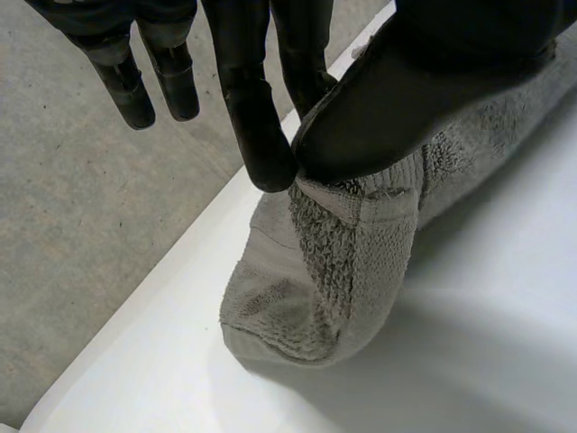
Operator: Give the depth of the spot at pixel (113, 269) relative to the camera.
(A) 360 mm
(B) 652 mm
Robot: (B) 652 mm
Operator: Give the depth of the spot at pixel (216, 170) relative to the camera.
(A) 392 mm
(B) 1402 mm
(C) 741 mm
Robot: (C) 741 mm
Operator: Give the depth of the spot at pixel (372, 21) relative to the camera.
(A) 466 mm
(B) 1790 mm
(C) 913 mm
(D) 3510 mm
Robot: (C) 913 mm
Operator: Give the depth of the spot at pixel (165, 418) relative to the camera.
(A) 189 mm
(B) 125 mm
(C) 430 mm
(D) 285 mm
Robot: (D) 285 mm
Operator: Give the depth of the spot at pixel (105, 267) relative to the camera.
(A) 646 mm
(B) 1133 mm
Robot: (A) 646 mm
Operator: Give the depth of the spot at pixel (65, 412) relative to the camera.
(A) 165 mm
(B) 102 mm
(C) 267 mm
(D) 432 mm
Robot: (D) 432 mm
